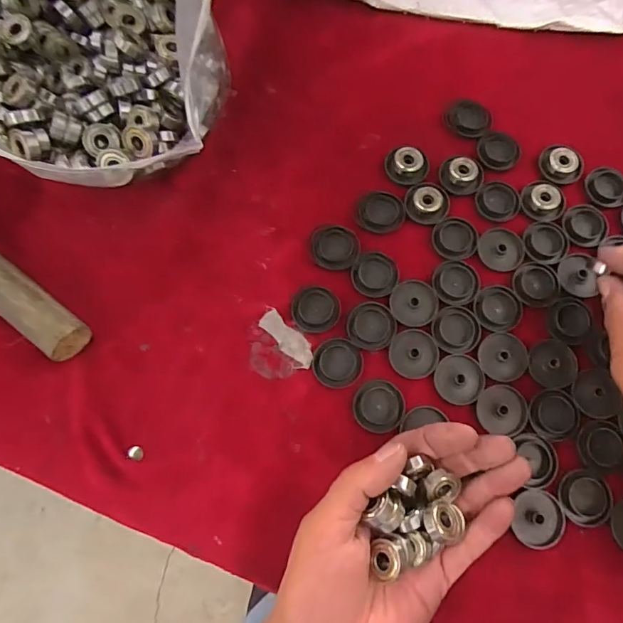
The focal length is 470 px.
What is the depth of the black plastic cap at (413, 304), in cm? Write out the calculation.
Edge pixels: (388, 303), (439, 303)
Real size ≈ 3.5 cm
Size in pixels = 439 - 388 = 51 px
Distance = focal length × real size / size in pixels = 470 × 3.5 / 51 = 32.3 cm
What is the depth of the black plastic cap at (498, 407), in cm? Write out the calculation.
Edge pixels: (475, 410), (527, 411)
Real size ≈ 3.4 cm
Size in pixels = √((527 - 475)² + (411 - 410)²) = 52 px
Distance = focal length × real size / size in pixels = 470 × 3.4 / 52 = 30.7 cm
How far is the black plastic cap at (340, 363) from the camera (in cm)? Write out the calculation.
Edge pixels: (312, 363), (362, 363)
Real size ≈ 3.3 cm
Size in pixels = 362 - 312 = 50 px
Distance = focal length × real size / size in pixels = 470 × 3.3 / 50 = 31.0 cm
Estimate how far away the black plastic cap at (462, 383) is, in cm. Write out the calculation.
Edge pixels: (433, 380), (484, 380)
Real size ≈ 3.4 cm
Size in pixels = 484 - 433 = 51 px
Distance = focal length × real size / size in pixels = 470 × 3.4 / 51 = 31.3 cm
